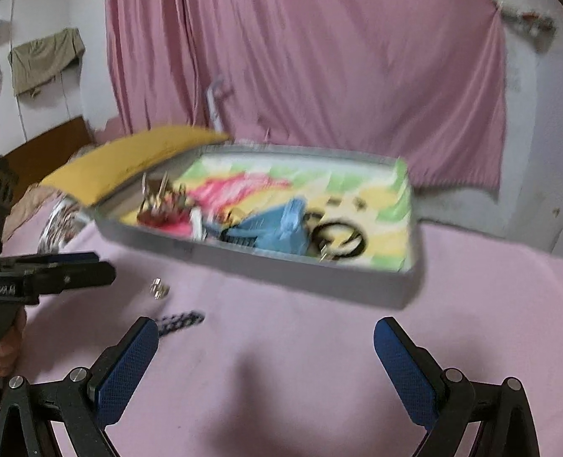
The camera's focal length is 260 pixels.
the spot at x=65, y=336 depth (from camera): 15.4 cm.
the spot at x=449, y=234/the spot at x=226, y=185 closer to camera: The spot at x=449, y=234.
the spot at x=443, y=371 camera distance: 6.2 cm.
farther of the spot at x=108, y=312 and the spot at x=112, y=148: The spot at x=112, y=148.
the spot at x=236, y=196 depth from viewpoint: 33.2 cm.
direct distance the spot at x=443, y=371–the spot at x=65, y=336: 26.8 cm.
